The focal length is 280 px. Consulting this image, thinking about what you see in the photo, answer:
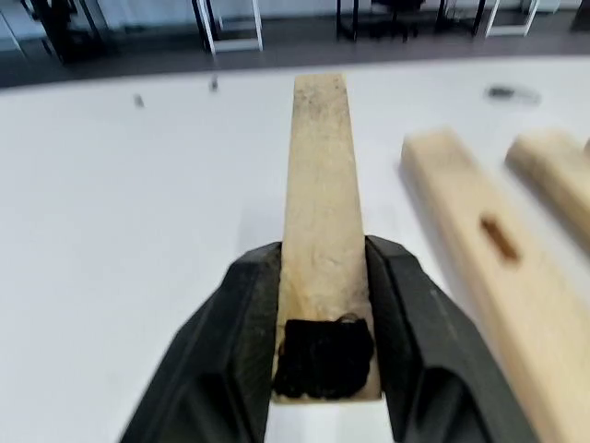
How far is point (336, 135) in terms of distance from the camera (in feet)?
0.403

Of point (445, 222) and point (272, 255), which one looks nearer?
point (272, 255)

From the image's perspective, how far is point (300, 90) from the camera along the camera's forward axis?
142 mm

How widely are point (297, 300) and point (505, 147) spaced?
289 millimetres

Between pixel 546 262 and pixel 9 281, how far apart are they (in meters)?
0.333

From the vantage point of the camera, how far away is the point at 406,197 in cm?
22.7

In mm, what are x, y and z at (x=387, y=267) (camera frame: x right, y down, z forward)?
(20, 8, 71)

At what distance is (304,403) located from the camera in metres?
0.072

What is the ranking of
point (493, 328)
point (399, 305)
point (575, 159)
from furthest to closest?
point (575, 159), point (493, 328), point (399, 305)

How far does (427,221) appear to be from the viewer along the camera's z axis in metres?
0.208

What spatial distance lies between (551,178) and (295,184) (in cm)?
22.4

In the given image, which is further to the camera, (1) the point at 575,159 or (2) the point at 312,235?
(1) the point at 575,159

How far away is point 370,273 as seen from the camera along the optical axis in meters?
0.083

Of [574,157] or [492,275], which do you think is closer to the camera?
[492,275]

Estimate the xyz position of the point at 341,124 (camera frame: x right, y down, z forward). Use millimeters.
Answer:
(16, -51, 127)

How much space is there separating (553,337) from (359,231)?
0.116 m

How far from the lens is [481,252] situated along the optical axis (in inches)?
6.37

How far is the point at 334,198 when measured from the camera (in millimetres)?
103

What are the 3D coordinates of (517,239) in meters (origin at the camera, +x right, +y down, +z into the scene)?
(0.127, 0.002, 0.169)

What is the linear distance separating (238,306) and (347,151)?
0.082m

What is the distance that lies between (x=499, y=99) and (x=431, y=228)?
264 mm

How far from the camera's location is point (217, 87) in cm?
39.8

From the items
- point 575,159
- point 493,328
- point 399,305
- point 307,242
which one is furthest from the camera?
point 575,159
